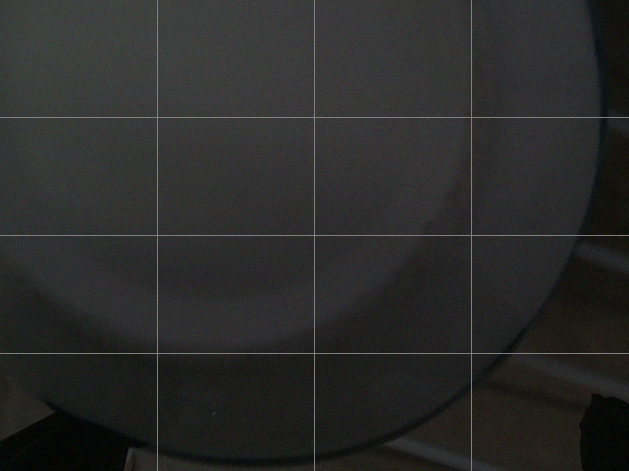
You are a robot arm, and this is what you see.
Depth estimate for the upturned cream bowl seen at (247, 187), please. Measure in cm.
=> 5.4 centimetres
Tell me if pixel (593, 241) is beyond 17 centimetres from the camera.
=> No
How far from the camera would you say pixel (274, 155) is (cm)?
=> 5.4 centimetres
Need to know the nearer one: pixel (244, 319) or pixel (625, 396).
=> Pixel (244, 319)
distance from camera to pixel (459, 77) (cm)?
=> 5.3 centimetres
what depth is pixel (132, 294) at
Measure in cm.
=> 5.4 centimetres
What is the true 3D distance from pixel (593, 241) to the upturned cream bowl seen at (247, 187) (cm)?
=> 11.8 centimetres
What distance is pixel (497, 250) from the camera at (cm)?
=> 5.8 centimetres
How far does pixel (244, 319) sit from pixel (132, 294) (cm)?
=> 1.2 centimetres
